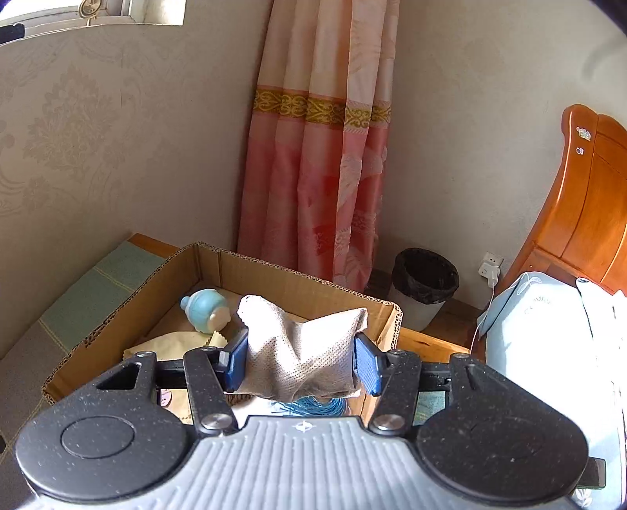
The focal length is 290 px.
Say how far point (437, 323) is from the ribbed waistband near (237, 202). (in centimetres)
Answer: I can't tell, because I don't see any ribbed waistband.
